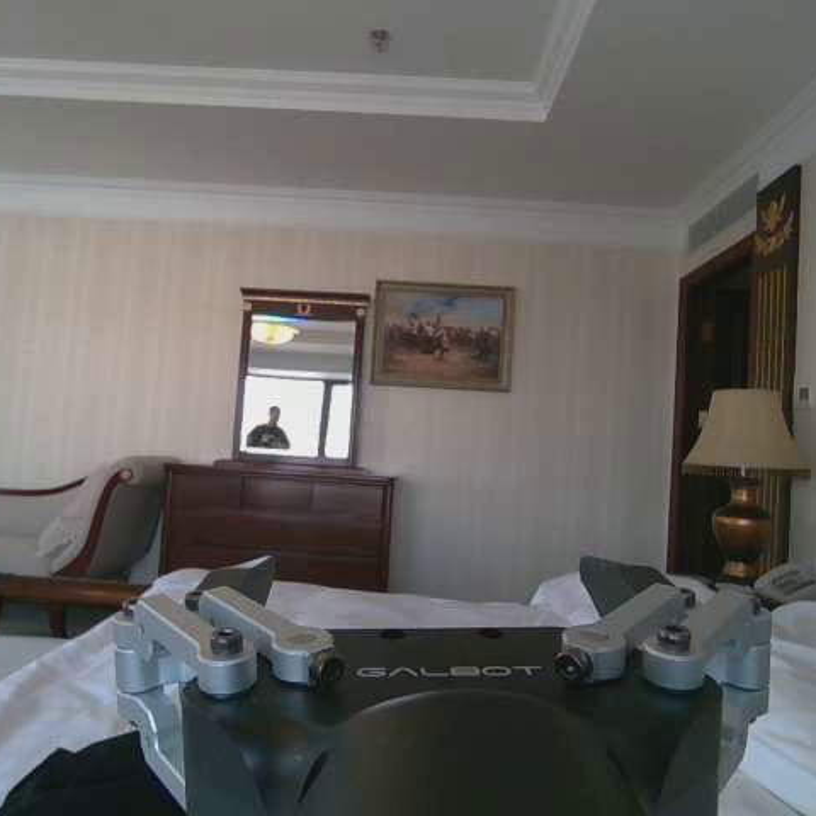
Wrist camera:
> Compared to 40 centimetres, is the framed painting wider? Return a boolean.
true
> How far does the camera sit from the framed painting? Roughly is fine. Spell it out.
three hundred eighty-seven centimetres
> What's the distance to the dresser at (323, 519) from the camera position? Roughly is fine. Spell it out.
three hundred thirty-six centimetres
